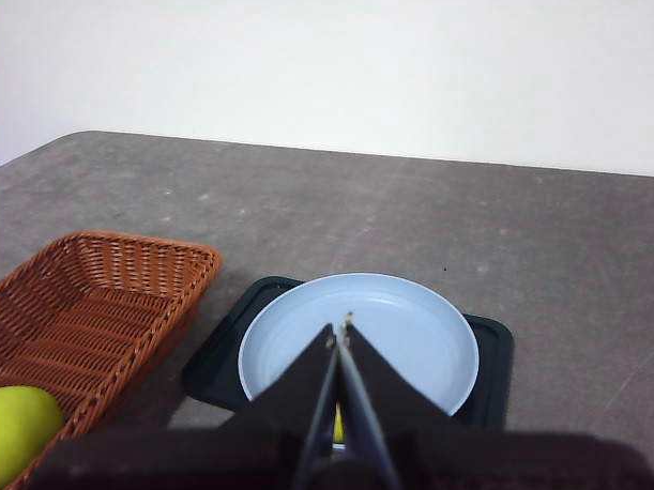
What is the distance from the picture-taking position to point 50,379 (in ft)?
1.395

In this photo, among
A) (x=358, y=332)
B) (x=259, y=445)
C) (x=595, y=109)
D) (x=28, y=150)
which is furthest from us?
(x=28, y=150)

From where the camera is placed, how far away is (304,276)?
0.533 m

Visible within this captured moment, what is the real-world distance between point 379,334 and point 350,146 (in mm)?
437

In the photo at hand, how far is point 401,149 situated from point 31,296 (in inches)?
21.35

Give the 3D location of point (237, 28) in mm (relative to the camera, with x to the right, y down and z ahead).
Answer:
(-140, -338, 757)

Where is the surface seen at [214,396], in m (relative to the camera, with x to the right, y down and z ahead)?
(-0.092, 0.125, 0.402)

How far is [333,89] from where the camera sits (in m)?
0.756

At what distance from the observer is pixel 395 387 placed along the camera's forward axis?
93 mm

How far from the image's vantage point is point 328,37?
2.350 feet

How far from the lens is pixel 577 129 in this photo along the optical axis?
666mm

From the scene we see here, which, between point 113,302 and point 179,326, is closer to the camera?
point 179,326

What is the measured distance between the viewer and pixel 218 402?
39.8 centimetres

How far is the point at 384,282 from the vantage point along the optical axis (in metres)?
0.471

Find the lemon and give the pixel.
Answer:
[337, 426]

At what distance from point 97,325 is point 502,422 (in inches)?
14.86

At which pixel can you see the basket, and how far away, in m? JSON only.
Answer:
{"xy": [89, 309], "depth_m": 0.501}

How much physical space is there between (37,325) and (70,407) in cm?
11.9

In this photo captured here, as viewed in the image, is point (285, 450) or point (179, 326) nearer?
point (285, 450)
